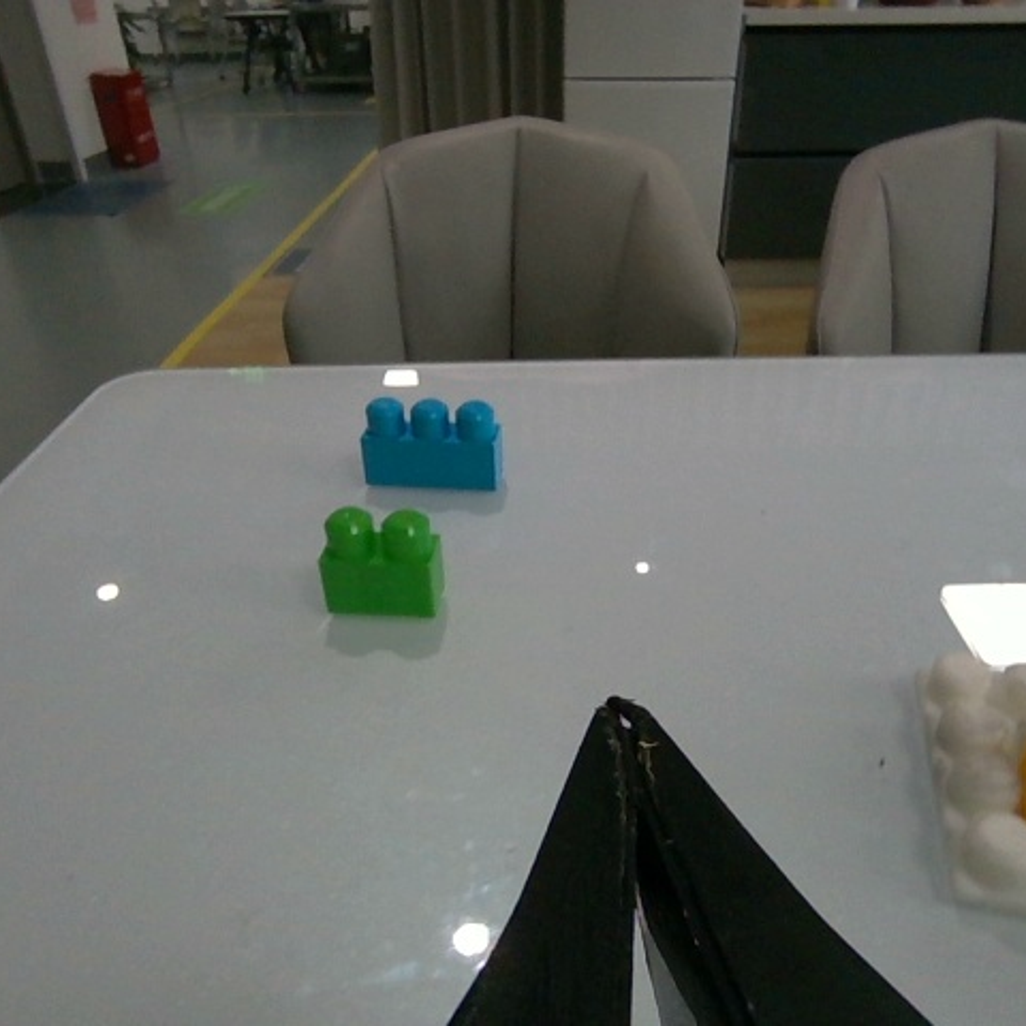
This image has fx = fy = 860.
Query: In the real world, how long is the block seen at (424, 449)? Use inches. Answer in a sentence.
Result: The real-world length of the block seen at (424, 449) comes to approximately 3.9 inches.
Query: Looking at the block seen at (424, 449), how wide is it? Use inches. Answer in a sentence.
Result: The estimated width of the block seen at (424, 449) is 2.4 inches.
Query: Camera-to-block seen at (424, 449) range? Use inches. Answer in a sentence.
Result: The block seen at (424, 449) appears at a camera distance of 23.4 inches.
